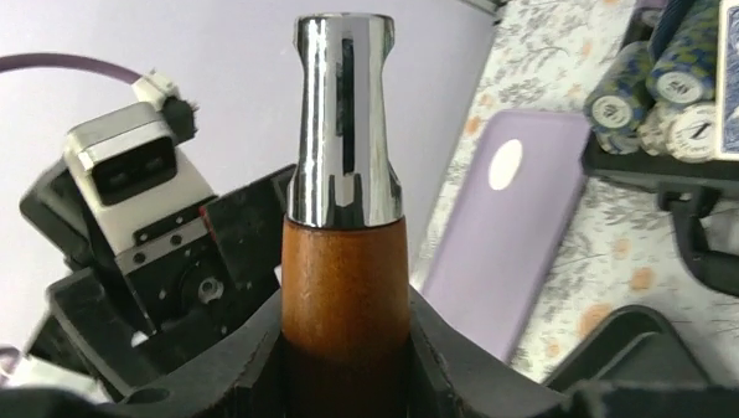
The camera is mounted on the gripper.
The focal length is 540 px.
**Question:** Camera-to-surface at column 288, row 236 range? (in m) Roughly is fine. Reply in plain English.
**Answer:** Close to 0.11 metres.

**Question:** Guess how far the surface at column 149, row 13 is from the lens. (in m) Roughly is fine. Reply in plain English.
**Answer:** The surface at column 149, row 13 sits about 0.74 metres away.

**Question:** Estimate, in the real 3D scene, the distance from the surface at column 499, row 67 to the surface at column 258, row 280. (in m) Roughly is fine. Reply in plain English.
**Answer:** ~0.57 metres

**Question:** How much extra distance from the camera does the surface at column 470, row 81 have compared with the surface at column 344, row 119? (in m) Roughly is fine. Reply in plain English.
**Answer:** About 0.76 metres further away.

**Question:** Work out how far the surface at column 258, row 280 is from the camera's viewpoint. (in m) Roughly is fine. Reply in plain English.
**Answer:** That's 0.29 metres.

